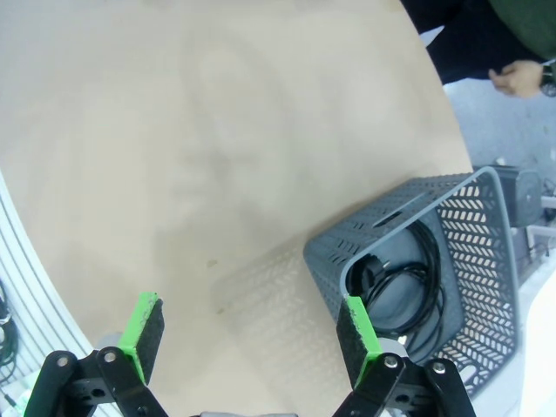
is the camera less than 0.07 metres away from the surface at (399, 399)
No.
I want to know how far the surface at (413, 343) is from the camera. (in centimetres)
~42.1 centimetres.
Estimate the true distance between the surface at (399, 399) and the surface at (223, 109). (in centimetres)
~32.3 centimetres.
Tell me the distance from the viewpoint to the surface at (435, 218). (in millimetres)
~414 millimetres.
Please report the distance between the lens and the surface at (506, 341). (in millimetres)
~354 millimetres.
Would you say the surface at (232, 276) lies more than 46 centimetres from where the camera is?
No.
